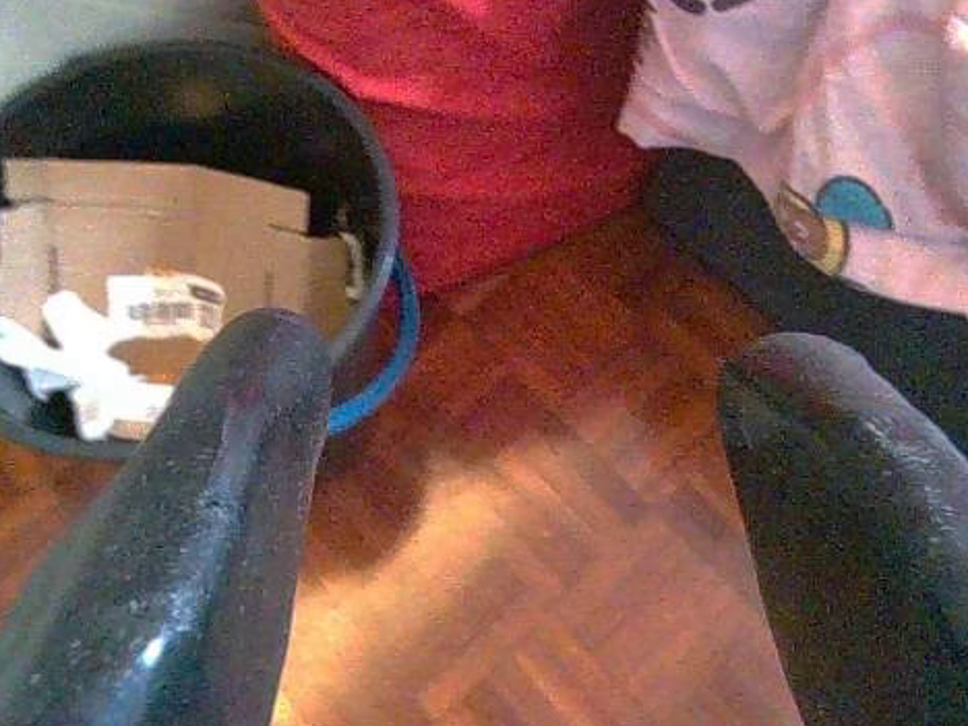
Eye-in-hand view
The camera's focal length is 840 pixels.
- Teleop here, how wide is the barcode label seen at [160, 305] so I can set the jaws? Measure in inches. Return JSON.
- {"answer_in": 1.9}
- Longest visible extent of the barcode label seen at [160, 305]? Measure in inches. Return JSON.
- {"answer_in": 3.2}
- I'd like the distance from the camera to the blue handle. Measure in inches. Return JSON.
- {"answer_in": 23.6}
